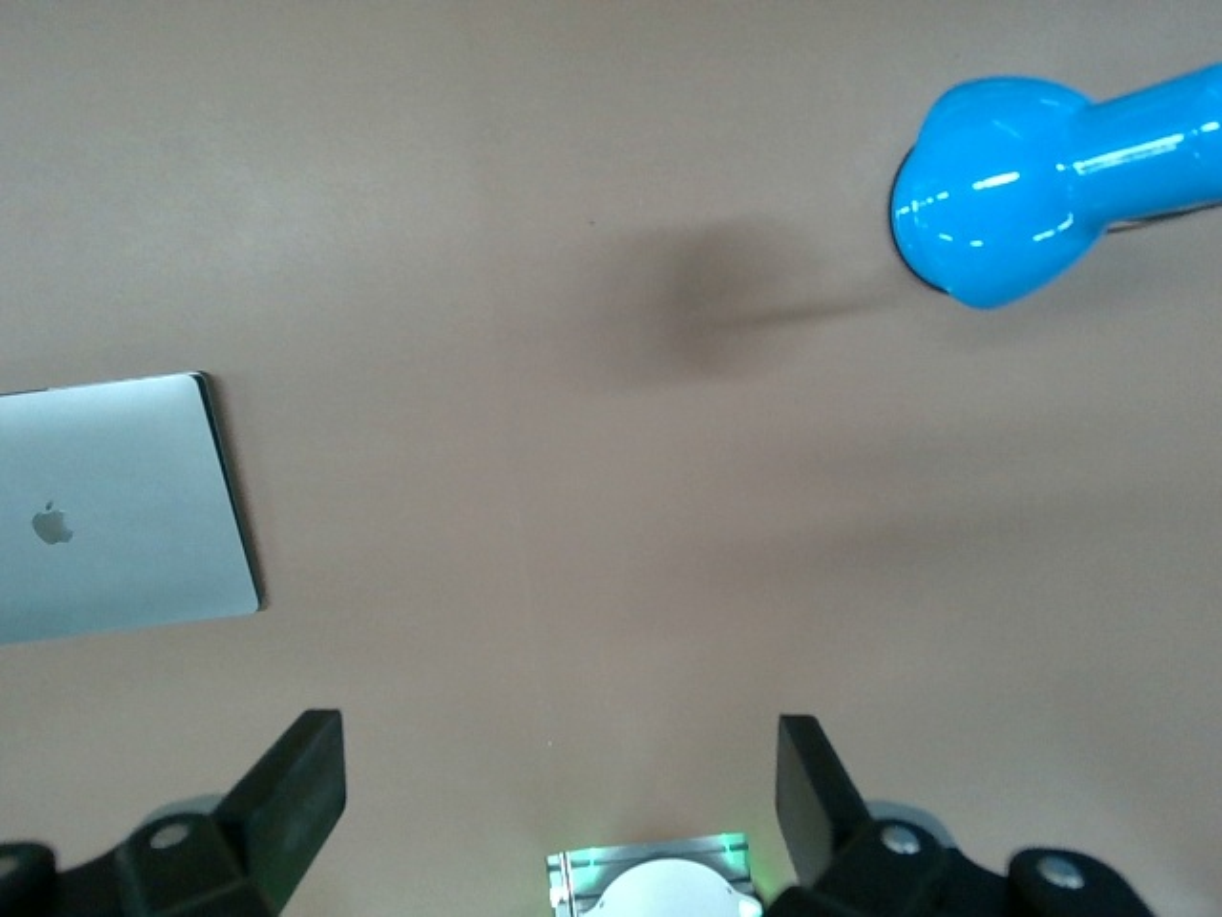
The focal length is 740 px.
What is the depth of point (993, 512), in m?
0.653
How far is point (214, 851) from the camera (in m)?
0.103
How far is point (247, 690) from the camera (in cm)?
66.4
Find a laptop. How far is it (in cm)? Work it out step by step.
Pixel: (121, 520)
Edges: (102, 384), (131, 627)
Size in the image = √((131 - 102)² + (627 - 384)²) = 245 px
Real size ≈ 21.1 cm
Distance from the camera = focal length × real size / size in the image = 740 × 21.1 / 245 = 63.7 cm
